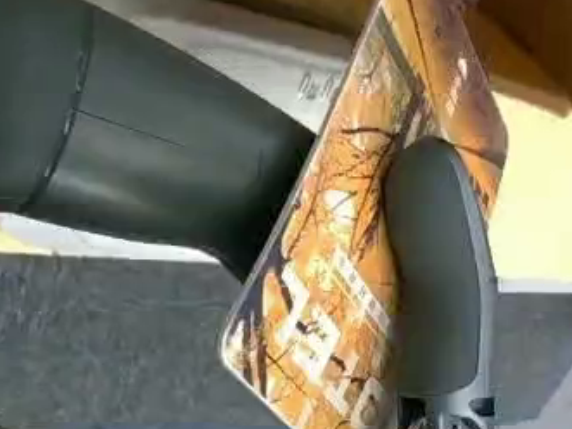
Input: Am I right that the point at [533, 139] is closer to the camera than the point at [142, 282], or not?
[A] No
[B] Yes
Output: B
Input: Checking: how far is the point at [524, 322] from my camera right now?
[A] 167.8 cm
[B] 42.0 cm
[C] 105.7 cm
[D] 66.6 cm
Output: A
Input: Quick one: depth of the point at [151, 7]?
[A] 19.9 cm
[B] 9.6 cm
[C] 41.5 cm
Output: A
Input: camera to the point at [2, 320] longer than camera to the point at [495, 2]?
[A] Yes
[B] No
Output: A
